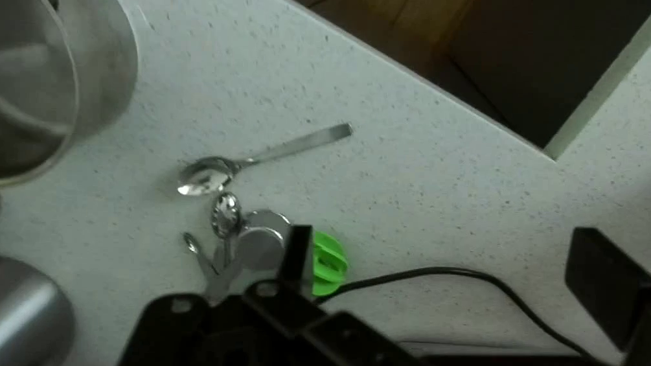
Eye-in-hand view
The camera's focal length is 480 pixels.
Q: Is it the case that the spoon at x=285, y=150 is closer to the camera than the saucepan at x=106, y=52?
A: no
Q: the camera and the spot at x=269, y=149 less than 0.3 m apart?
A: no
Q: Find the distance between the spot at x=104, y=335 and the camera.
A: about 0.542 m
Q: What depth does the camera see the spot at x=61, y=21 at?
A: about 0.300 m
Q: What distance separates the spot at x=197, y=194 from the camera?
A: about 0.434 m
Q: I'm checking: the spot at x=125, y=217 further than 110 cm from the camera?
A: no
